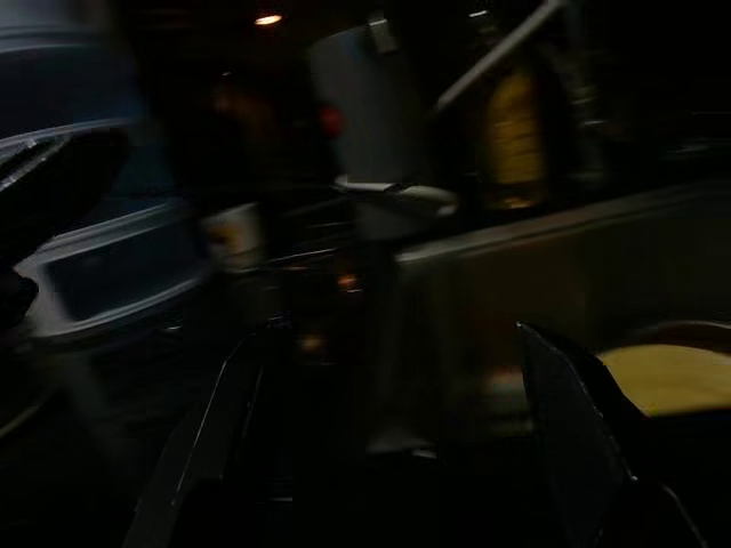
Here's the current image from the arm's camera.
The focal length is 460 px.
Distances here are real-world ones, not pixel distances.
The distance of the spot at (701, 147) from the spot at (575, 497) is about 22.4 inches.
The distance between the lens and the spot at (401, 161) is 20.5 inches.
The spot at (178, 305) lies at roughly 21.4 inches from the camera.
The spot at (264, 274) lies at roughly 22.2 inches from the camera.
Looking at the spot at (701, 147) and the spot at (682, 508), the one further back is the spot at (701, 147).
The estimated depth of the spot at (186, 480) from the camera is 2.6 inches.
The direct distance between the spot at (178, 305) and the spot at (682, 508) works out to 21.5 inches.
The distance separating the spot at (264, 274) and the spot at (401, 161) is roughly 8.3 inches.
